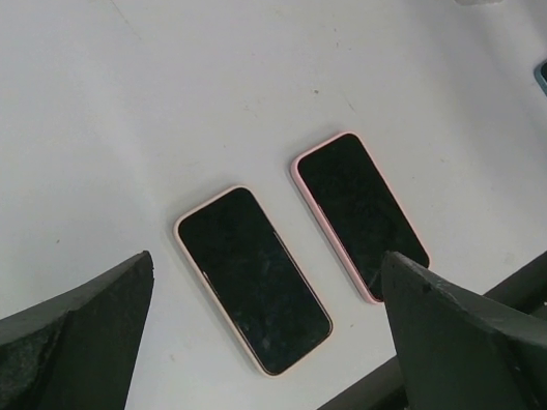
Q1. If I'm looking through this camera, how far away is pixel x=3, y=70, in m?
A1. 0.31 m

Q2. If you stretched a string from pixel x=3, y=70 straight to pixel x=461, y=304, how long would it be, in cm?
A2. 36 cm

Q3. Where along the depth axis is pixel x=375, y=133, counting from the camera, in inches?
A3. 15 in

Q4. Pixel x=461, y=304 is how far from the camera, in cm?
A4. 9 cm

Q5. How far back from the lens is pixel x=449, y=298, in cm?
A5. 10 cm

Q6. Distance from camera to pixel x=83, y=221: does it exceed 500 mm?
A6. No

